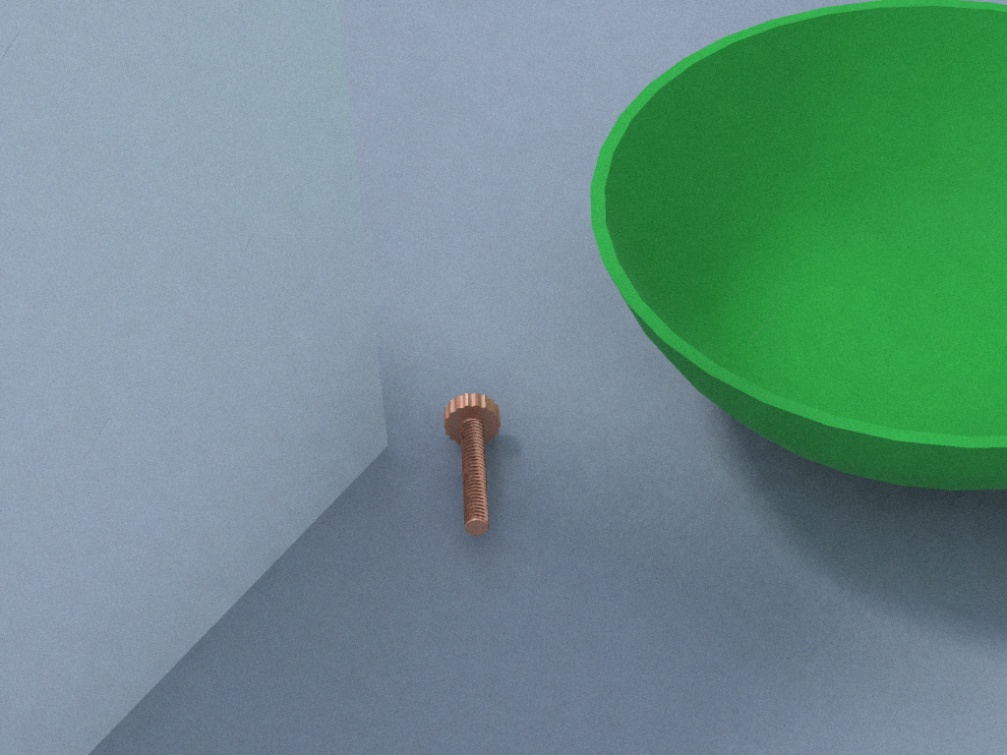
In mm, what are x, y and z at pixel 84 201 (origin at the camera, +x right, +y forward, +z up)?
(-67, 349, 28)

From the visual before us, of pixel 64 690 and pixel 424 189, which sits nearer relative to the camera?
pixel 64 690

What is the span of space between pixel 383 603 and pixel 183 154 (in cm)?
10.9

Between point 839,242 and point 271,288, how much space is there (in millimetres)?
154

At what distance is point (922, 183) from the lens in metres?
0.505

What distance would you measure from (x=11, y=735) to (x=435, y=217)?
185mm

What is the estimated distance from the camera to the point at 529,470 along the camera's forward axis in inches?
18.01

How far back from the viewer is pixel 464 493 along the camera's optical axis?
1.455 ft

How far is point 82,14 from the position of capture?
332 mm

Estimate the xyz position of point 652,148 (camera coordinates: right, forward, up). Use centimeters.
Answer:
(3.3, 47.8, 5.0)

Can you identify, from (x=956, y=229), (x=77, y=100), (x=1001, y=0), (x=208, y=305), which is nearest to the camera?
(x=77, y=100)

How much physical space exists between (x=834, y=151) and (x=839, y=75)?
18mm

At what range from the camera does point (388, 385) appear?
0.479 m

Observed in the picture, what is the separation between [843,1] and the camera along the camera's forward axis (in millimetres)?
583

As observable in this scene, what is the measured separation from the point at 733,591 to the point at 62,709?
13.1cm

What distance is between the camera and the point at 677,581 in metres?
0.433

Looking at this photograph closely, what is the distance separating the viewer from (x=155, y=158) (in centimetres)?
36.1

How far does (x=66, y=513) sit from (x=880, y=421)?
176 millimetres

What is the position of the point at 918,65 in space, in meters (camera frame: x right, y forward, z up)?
(0.096, 0.503, 0.072)

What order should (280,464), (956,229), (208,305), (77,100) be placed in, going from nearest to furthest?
(77,100)
(208,305)
(280,464)
(956,229)

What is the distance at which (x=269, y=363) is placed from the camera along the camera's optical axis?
41.3cm

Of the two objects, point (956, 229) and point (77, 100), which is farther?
point (956, 229)
